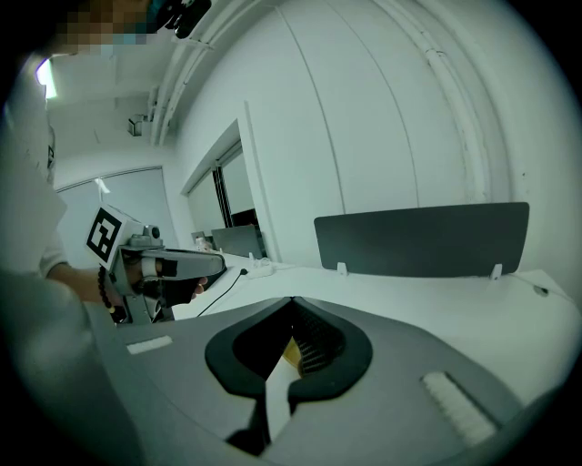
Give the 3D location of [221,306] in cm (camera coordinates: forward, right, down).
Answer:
(49.6, -29.4, 31.6)

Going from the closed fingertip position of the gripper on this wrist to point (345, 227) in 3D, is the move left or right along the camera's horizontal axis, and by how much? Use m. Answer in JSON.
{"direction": "right", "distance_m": 0.201}

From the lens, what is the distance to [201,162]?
129.6 centimetres

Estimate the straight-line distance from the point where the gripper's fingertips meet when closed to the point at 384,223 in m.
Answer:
0.424

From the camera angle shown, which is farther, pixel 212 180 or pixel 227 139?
pixel 212 180

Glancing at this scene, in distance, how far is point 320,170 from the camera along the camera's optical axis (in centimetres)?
59.2

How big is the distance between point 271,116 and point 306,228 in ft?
2.237

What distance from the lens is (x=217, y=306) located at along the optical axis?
498 mm

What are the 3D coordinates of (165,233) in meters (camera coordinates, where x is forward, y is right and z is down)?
(1.945, -2.244, 0.049)

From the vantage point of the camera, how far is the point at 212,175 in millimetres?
1479

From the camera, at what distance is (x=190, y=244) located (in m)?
2.262

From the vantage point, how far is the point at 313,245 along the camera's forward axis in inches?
28.66

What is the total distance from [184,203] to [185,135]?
124.4 cm

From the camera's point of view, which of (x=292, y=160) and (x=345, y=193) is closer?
(x=345, y=193)

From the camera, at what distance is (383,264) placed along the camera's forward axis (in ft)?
1.414

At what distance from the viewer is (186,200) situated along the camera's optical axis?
7.382 ft

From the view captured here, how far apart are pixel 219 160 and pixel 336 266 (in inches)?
61.96

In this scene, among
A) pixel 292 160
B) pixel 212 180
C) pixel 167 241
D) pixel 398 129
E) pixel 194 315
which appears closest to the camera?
pixel 398 129

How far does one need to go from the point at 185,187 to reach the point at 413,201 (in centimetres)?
282.5

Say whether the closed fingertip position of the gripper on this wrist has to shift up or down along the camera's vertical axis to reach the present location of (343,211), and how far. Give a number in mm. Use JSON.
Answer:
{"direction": "up", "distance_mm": 138}

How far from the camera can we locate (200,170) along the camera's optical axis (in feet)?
4.908

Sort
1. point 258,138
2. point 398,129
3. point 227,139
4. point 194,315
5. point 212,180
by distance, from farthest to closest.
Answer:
point 212,180 > point 227,139 > point 258,138 > point 194,315 > point 398,129

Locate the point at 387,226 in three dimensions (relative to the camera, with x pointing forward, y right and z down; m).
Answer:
(0.388, 0.307, -0.015)

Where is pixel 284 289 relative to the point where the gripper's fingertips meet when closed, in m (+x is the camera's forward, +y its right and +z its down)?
(0.431, -0.024, 0.190)

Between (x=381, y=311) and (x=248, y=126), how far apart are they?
44.63 inches

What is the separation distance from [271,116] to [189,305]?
3.546ft

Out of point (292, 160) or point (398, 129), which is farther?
point (292, 160)
